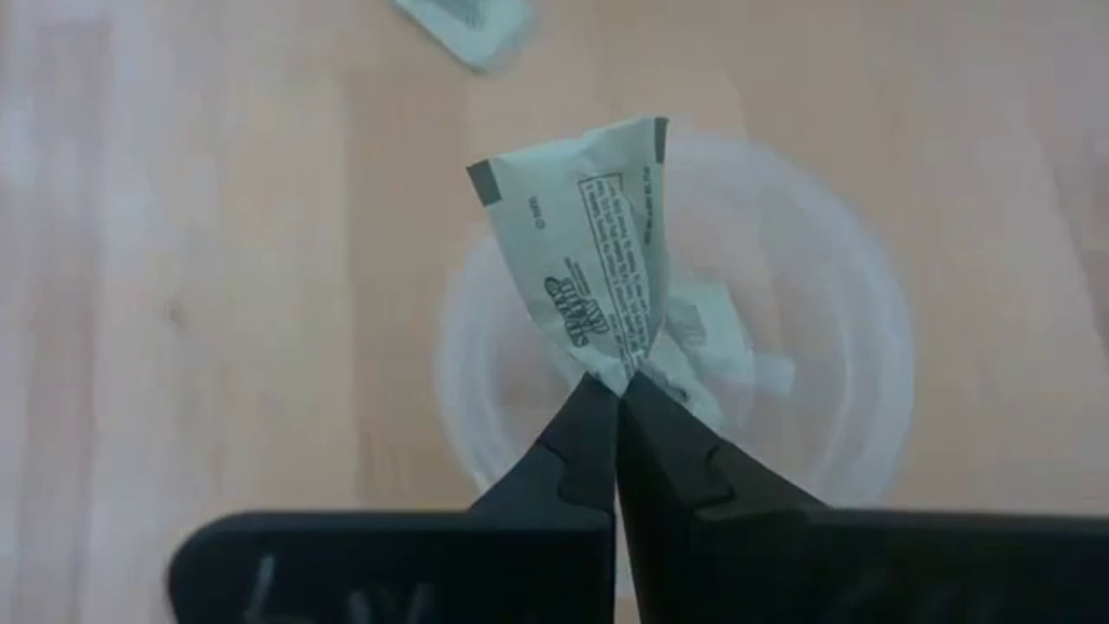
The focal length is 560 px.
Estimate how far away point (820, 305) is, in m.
0.175
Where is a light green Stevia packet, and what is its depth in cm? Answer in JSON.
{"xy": [567, 191], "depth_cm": 9.2}
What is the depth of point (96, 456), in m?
0.184
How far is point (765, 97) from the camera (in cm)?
19.1
